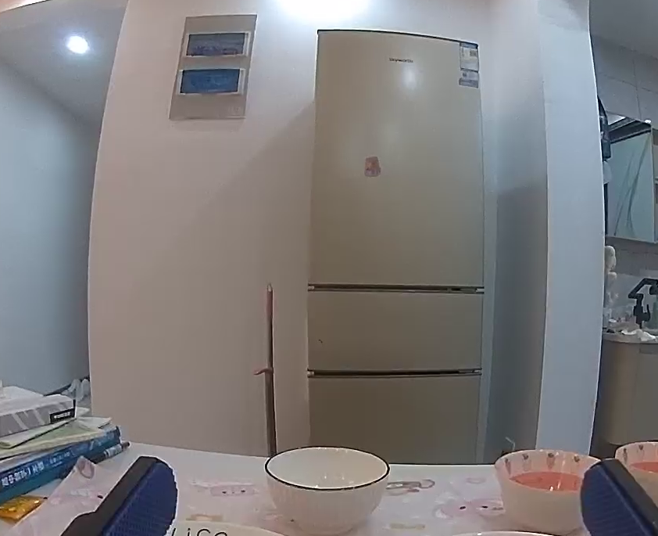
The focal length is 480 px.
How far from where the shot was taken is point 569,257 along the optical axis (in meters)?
1.47

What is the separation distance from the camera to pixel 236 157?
1880 mm

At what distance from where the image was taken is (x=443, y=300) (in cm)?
137.1

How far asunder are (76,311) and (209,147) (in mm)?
2653

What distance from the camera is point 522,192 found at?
1.69 metres

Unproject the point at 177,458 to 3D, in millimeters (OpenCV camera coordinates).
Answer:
(-209, 248, 584)

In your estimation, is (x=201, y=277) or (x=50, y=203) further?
(x=50, y=203)

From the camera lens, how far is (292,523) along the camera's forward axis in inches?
16.58

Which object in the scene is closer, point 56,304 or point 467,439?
point 467,439

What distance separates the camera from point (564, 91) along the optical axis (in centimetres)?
150.2

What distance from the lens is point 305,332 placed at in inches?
64.82

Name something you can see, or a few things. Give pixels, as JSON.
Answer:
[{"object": "white bowl", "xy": [327, 488]}]

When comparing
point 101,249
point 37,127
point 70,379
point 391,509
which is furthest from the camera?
point 70,379

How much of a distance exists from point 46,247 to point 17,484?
11.393 ft

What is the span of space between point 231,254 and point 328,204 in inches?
24.55

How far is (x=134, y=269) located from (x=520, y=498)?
1.78 m

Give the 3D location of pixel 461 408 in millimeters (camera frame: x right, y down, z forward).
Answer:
(396, 419, 1356)

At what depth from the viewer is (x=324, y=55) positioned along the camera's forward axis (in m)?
1.40
